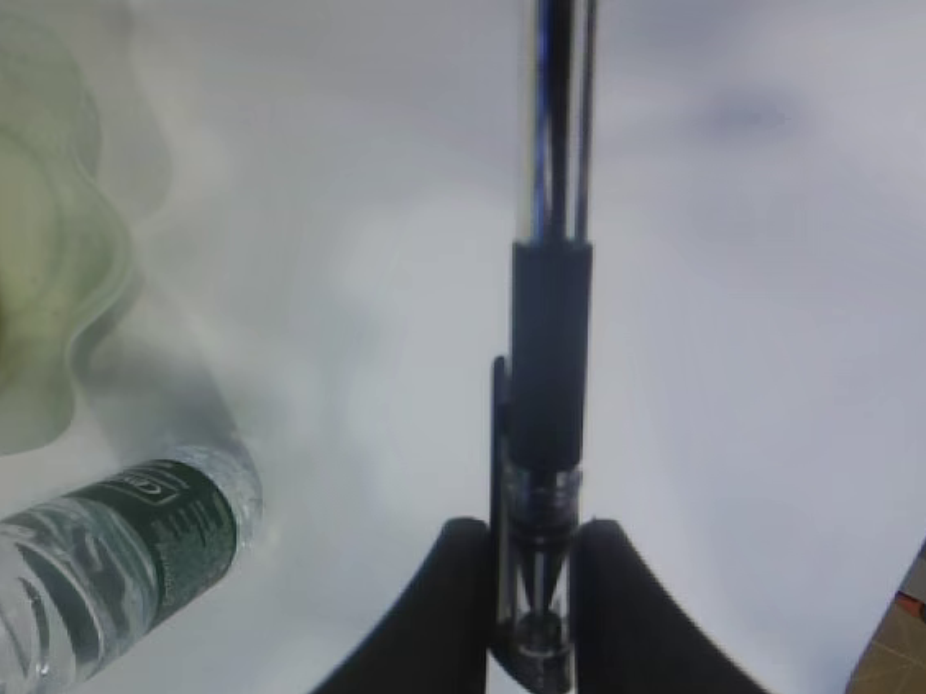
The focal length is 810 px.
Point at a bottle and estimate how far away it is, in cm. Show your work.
Pixel: (96, 565)
Edge pixels: (81, 489), (141, 636)
Size in pixels = sqrt((141 - 81)^2 + (636 - 489)^2) = 159 px
Physical size ≈ 5.7 cm
Depth = focal length * physical size / size in pixels = 810 * 5.7 / 159 = 29.0 cm
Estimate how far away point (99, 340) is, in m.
0.363
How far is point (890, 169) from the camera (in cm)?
30.1
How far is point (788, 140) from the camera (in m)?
0.305
